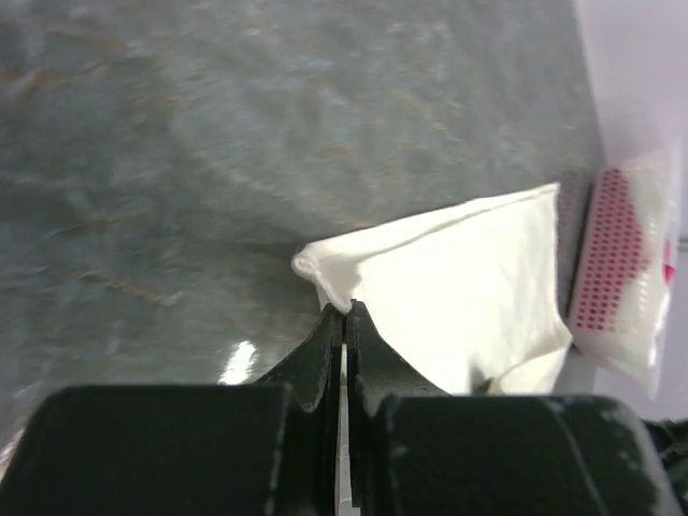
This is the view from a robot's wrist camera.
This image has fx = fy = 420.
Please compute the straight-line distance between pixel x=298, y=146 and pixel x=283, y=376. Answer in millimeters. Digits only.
138

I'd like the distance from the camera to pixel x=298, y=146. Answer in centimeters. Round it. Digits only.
20

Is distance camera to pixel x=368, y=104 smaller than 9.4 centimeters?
no

